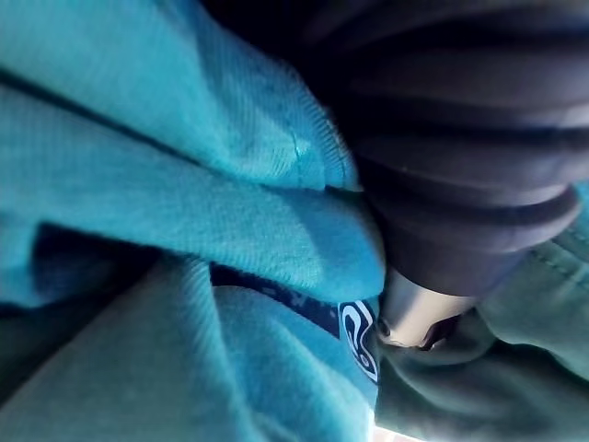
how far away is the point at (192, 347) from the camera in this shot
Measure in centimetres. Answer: 4.5
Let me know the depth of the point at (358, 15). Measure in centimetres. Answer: 5.5
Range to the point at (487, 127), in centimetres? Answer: 5.5
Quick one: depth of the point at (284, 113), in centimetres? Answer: 5.5
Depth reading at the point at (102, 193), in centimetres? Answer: 4.3
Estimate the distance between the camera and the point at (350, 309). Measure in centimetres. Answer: 7.0
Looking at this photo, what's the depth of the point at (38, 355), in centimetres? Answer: 4.5
